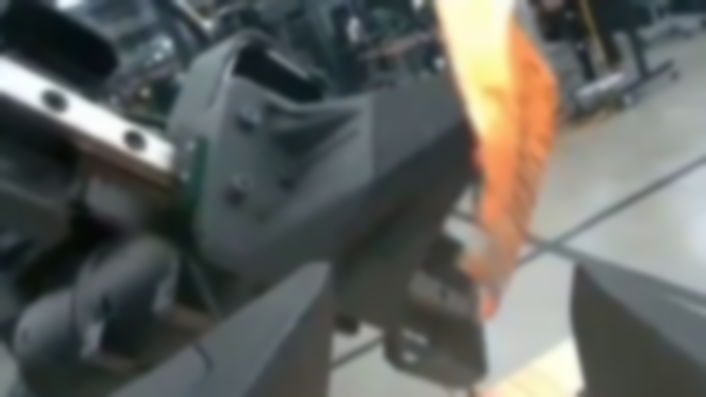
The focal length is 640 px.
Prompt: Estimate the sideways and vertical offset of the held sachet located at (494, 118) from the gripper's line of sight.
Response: 0.8 cm to the right and 2.3 cm up

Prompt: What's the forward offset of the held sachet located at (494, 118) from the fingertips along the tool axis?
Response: 2.6 cm

